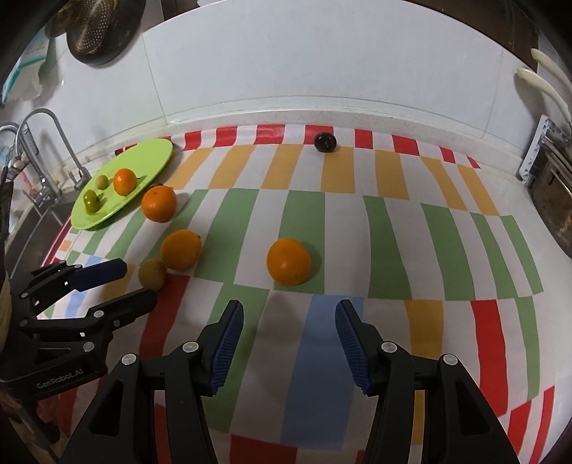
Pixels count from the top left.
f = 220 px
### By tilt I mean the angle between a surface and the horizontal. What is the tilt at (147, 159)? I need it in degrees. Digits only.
14

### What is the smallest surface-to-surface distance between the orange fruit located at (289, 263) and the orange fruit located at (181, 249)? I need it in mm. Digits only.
57

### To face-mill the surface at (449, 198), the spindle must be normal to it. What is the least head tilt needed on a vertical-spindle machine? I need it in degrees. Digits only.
0

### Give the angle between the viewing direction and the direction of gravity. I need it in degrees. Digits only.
41

